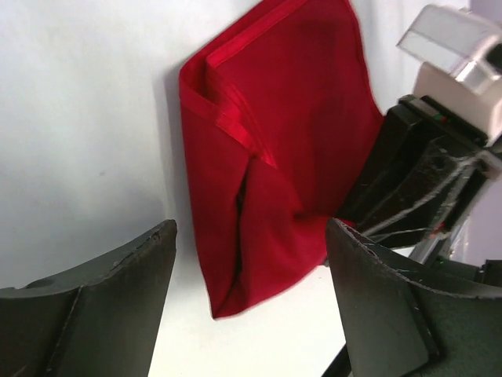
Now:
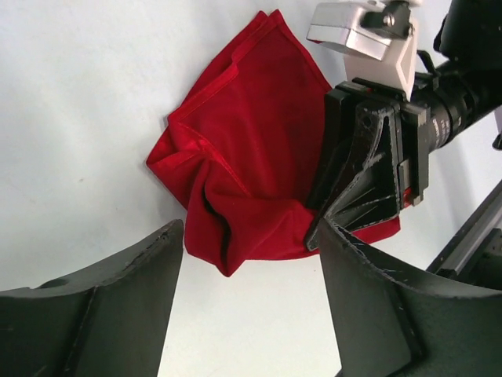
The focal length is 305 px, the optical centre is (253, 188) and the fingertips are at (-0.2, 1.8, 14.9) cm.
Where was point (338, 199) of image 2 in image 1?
[374, 227]
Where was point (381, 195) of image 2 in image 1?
[414, 227]
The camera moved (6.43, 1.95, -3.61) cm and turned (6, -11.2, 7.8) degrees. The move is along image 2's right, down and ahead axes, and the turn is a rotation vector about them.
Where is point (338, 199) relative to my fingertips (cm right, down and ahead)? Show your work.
Same point in image 1: (374, 227)
Lens distortion: small
Without the rotation = (374, 227) rotated by (-6, 11.2, -7.8) degrees = (460, 243)
Disparity in x = 460 - 338 = 122 px
Pixels from centre = 460 - 253 = 207 px
Depth = (focal length · move right - pixels from centre · move ahead) / disparity = (305 · 6.43 - 207 · (-3.61)) / 122 = (1961.15 - (-747.27)) / 122 = 2708.42 / 122 = 22.2 cm
Right of the camera = (x - centre x) · depth / focal length = (338 - 253) · 22.2 / 305 = 6.2 cm
Down from the camera = (y - centre y) · depth / focal length = (199 - 188) · 22.2 / 305 = 0.8 cm
From the fingertips = (right, down, depth) - fingertips = (6.2, 0.8, 22.2) - (-0.2, 1.8, 14.9) = (6.4, -1.0, 7.3) cm
Between the fingers? no
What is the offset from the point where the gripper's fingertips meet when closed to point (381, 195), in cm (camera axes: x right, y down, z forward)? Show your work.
Same point in image 1: (414, 227)
Lens distortion: small
Without the rotation = (414, 227) rotated by (-6, 11.2, -7.8) degrees = (511, 237)
Disparity in x = 511 - 381 = 130 px
Pixels from centre = 511 - 253 = 258 px
Depth = (focal length · move right - pixels from centre · move ahead) / disparity = (305 · 6.43 - 258 · (-3.61)) / 130 = (1961.15 - (-931.38)) / 130 = 2892.53 / 130 = 22.3 cm
Right of the camera = (x - centre x) · depth / focal length = (381 - 253) · 22.3 / 305 = 9.4 cm
Down from the camera = (y - centre y) · depth / focal length = (195 - 188) · 22.3 / 305 = 0.5 cm
From the fingertips = (right, down, depth) - fingertips = (9.4, 0.5, 22.3) - (-0.2, 1.8, 14.9) = (9.6, -1.3, 7.4) cm
Between the fingers? no
